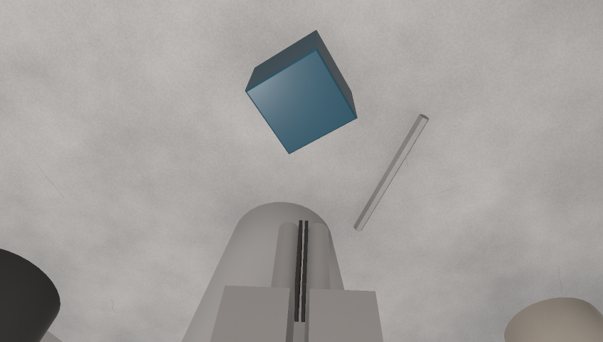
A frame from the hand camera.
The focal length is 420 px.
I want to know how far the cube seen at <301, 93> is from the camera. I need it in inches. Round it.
About 6 in.
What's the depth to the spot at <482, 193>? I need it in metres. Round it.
The depth is 0.20 m.
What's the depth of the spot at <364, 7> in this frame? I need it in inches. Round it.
Somewhere near 6 in.
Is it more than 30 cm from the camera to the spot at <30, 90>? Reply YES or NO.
NO
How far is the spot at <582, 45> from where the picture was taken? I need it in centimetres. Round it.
Looks like 17 cm.
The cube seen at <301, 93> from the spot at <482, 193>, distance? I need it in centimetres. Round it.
Straight line: 11 cm.
